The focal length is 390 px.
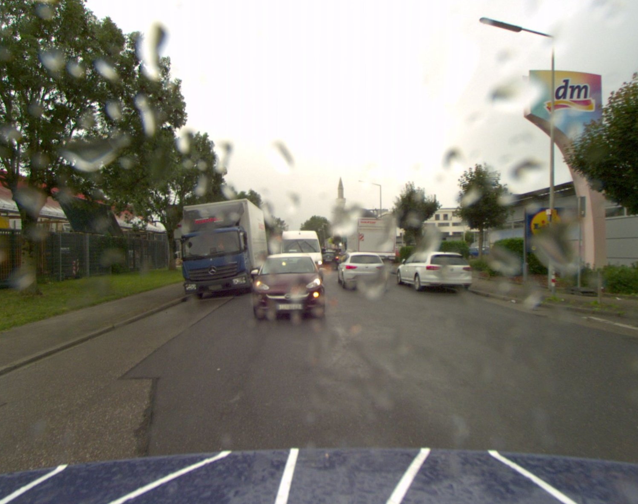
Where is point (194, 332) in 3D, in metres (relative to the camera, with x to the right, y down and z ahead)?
(-2.76, 1.75, 8.22)

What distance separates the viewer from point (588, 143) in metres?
13.3

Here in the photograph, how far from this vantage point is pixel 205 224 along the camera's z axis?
13.7m

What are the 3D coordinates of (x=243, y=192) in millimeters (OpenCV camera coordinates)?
(-9638, -7321, 47391)

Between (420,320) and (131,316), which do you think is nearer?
(420,320)

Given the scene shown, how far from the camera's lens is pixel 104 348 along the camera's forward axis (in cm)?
714

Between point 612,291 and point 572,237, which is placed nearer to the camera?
point 612,291

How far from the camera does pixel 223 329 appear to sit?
836 centimetres

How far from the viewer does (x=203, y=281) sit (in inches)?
521

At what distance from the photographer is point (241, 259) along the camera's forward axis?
13.4m

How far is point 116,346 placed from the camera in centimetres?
714

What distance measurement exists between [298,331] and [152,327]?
369 cm

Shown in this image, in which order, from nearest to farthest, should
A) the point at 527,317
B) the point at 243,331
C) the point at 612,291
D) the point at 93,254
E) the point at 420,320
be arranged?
the point at 243,331 < the point at 420,320 < the point at 527,317 < the point at 612,291 < the point at 93,254

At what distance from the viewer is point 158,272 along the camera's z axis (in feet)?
85.2

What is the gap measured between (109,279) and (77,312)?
10071 mm

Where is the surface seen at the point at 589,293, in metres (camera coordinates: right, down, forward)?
(7.83, 1.22, 11.88)

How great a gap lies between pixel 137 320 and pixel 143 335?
2.16m

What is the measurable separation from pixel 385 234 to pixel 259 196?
35447 mm

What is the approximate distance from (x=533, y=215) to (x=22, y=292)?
20.4 m

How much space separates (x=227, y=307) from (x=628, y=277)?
37.9 feet

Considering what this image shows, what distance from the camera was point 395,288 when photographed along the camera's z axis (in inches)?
644

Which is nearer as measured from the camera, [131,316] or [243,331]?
[243,331]

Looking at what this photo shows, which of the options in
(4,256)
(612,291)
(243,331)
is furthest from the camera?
(4,256)
